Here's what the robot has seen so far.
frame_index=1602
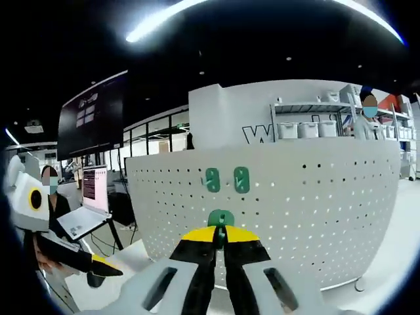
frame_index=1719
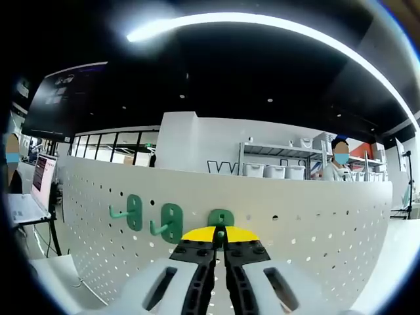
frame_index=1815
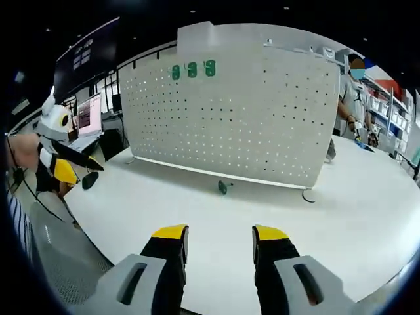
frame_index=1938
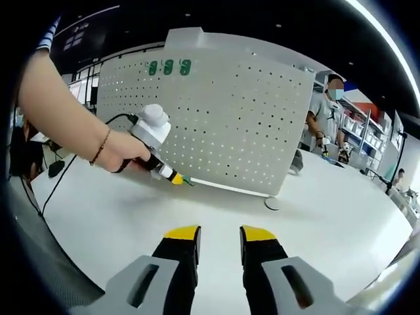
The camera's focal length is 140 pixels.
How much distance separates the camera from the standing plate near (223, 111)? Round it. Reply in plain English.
The camera is 32 cm from the standing plate near (223, 111).
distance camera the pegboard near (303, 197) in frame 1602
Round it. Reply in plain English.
Maybe 19 cm.
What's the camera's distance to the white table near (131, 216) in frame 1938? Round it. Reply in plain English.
The depth is 24 cm.
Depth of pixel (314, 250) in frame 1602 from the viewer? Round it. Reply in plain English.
Roughly 18 cm.
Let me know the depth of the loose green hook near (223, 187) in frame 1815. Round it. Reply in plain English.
About 36 cm from the camera.
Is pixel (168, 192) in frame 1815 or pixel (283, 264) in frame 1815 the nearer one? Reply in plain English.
Pixel (283, 264) in frame 1815 is closer to the camera.
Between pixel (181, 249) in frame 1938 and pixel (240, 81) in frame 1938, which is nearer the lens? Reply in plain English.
Pixel (181, 249) in frame 1938.
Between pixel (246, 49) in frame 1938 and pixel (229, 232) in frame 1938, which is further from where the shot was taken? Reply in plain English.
Pixel (246, 49) in frame 1938 is further.
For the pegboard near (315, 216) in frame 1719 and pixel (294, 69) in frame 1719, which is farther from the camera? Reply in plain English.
pixel (294, 69) in frame 1719
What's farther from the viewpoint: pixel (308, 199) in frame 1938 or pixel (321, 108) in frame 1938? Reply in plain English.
Pixel (321, 108) in frame 1938 is deeper.
